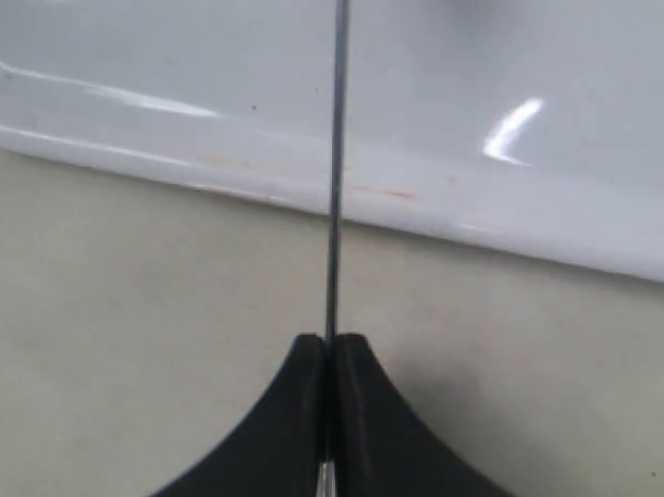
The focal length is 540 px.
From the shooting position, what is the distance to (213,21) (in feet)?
0.429

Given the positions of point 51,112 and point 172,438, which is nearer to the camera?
point 51,112

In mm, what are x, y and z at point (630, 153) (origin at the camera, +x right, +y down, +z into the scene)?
(69, -22, 125)

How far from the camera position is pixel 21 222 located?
0.152 m

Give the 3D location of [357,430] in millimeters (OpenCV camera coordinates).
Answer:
(4, 27, 80)

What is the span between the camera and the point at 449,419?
0.147 m

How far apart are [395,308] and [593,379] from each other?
0.053 metres

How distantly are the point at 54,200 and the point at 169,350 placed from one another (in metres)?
0.052

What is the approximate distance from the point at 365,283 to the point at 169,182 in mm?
57

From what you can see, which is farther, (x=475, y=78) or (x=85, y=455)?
(x=85, y=455)

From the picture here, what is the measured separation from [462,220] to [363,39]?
4.9 centimetres

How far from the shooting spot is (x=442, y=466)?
0.071 meters

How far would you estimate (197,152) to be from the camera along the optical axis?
0.133 meters

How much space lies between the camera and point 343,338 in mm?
113

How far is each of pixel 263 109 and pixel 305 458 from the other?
0.088m

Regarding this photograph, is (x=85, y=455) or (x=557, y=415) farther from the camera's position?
(x=85, y=455)

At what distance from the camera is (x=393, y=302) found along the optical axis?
14.3 centimetres

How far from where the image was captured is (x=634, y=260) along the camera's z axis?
0.124m

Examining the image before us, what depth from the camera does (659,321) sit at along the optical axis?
0.134 m

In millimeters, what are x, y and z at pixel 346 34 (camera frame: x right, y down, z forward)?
(4, -51, 127)

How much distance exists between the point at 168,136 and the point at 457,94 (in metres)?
0.072
